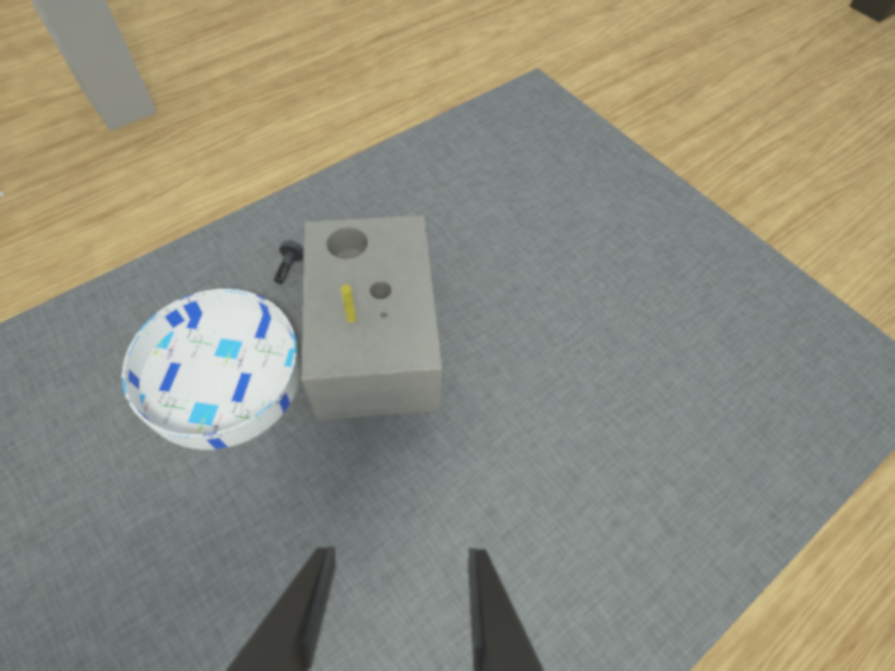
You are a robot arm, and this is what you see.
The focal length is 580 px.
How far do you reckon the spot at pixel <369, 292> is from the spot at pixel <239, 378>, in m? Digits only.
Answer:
0.138
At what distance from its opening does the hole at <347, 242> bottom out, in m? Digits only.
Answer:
0.029
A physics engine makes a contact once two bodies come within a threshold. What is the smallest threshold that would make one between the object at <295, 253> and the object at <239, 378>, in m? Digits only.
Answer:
0.030
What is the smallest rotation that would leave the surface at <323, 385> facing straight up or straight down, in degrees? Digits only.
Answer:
89
